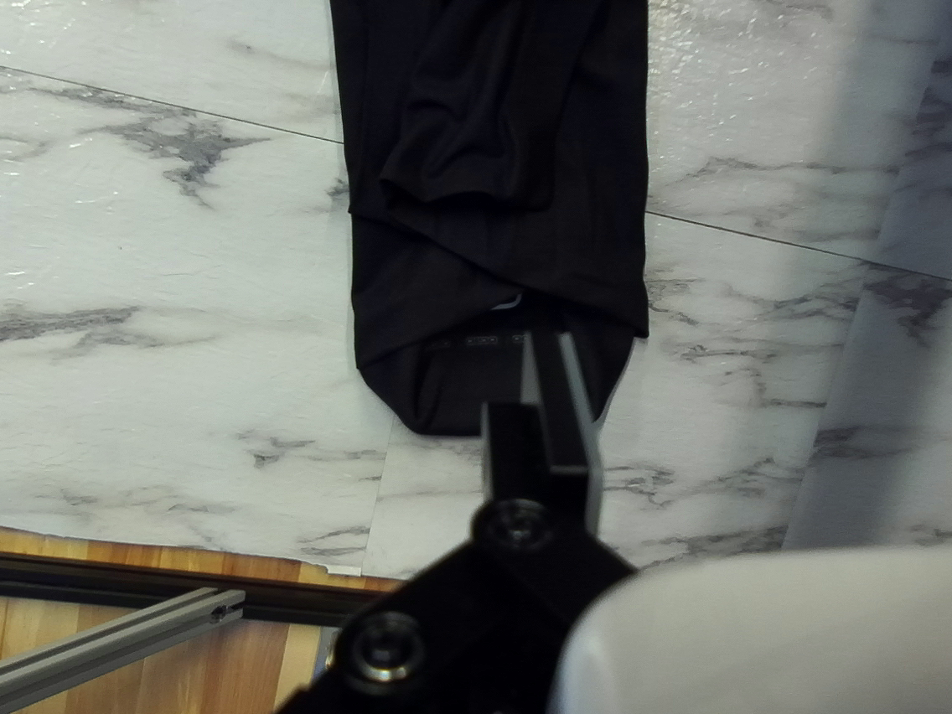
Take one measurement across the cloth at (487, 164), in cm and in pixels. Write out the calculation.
Physical size: about 18.6 cm
Opposite edges: (347, 164), (646, 164)
Size in pixels = 646 - 347 = 299 px
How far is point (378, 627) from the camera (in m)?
0.096
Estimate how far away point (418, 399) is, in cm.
55.8
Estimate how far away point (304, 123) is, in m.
0.522
